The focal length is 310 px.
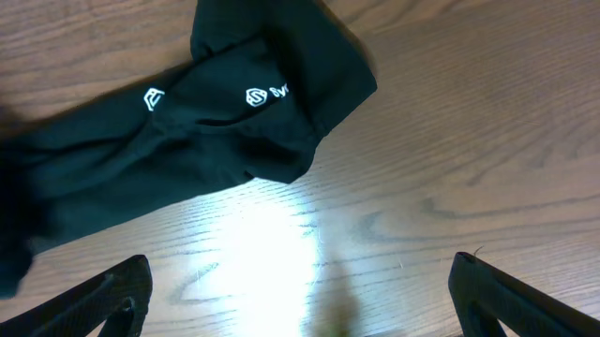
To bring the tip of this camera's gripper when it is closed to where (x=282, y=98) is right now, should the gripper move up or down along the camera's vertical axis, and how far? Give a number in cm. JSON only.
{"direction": "up", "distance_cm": 9.0}

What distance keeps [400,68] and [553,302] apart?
0.880ft

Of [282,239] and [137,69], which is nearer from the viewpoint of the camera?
[137,69]

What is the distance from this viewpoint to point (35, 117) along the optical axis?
302 millimetres

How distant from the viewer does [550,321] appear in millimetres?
59

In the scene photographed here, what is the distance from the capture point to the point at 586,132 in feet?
1.043

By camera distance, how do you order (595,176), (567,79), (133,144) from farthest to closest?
(595,176) → (567,79) → (133,144)

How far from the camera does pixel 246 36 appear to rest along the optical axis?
0.245 m

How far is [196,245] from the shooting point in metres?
0.343

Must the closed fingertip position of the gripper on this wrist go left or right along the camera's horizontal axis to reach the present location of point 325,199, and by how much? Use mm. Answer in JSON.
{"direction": "right", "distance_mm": 31}

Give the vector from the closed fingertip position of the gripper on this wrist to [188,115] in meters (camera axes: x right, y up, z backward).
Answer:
(-0.092, 0.079, -0.165)

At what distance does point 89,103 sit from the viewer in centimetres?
29.9

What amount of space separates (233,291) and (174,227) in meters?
0.103

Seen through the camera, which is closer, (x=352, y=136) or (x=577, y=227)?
(x=352, y=136)

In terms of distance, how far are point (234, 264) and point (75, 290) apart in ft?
0.959

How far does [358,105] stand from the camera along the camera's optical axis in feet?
0.998

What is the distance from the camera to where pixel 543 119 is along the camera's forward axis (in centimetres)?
31.3

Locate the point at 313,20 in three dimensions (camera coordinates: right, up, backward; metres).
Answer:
(0.015, 0.136, -0.280)

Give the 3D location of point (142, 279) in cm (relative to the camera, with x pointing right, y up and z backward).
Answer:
(-4.7, -3.4, -9.2)

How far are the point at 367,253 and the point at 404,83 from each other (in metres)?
0.190

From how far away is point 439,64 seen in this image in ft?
0.973

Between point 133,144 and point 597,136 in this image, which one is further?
point 597,136

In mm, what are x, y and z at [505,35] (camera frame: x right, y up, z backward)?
(202, 128, -291)

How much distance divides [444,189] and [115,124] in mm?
347

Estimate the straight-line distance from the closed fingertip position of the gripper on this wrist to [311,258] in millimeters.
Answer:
266

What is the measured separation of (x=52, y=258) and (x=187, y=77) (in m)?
0.275

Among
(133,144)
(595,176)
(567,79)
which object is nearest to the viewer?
(133,144)
